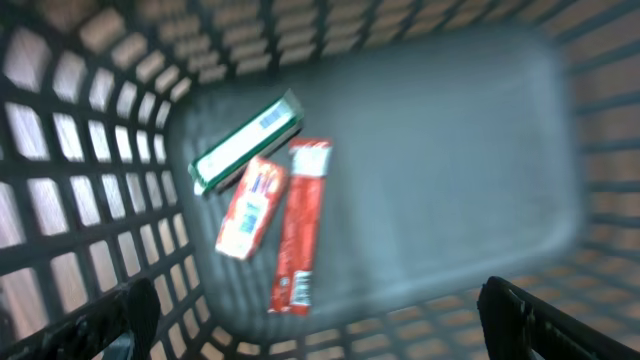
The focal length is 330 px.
(1) Which is closer to where the photo was taken from, the spot at 81,258 or the spot at 354,309?
Solution: spot at 81,258
(2) I'd like to know how much farther the spot at 376,290 is than the spot at 21,228 from where the camera is. (Unit: m) Digits only.
Solution: 0.163
(3) Estimate depth: the spot at 176,110. (Unit: m) Digits only.
Solution: 0.268
(4) How far off is the spot at 269,71 from whoever took this picture? (Unit: m) Digits only.
Solution: 0.276
